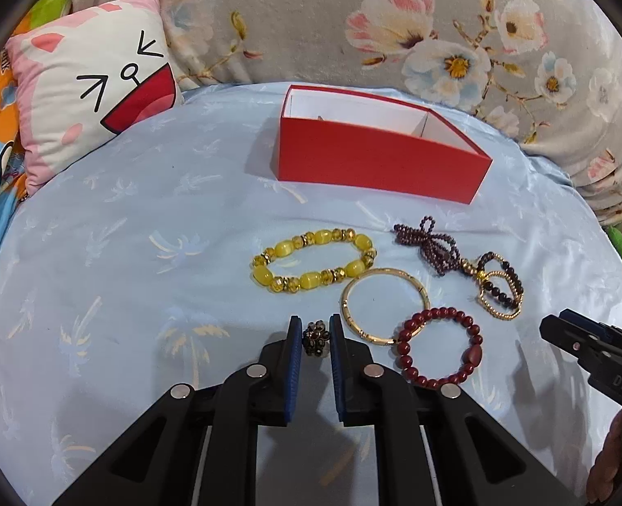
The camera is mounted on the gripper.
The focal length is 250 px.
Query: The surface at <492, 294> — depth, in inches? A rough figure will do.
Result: 7 in
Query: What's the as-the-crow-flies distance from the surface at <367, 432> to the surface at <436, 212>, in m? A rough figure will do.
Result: 0.21 m
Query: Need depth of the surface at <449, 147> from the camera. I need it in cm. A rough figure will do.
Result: 21 cm
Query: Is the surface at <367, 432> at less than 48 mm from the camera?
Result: No
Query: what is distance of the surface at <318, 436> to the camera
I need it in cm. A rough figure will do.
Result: 10 cm
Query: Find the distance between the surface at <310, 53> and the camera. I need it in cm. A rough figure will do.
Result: 41 cm
